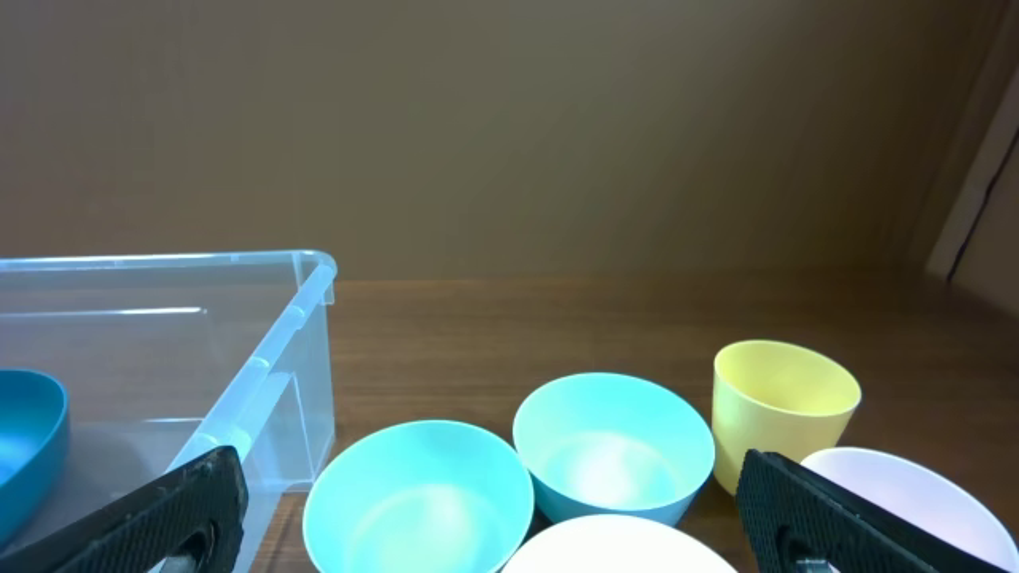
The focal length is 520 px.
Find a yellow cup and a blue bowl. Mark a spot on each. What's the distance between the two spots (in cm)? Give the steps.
Yellow cup: at (787, 392), depth ≈ 33.8 cm
Blue bowl: at (419, 506), depth ≈ 31.7 cm
Gap in the image plane ≈ 24.7 cm
Depth gap = 33.8 − 31.7 = 2.1 cm
Straight-line distance = √(gap in the image plane² + depth gap²) = √(24.7² + 2.1²) = 24.8 cm
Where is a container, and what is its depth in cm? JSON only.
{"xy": [179, 339], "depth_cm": 36.1}
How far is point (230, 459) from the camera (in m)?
0.089
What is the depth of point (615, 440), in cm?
36.8
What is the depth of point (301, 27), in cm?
51.2
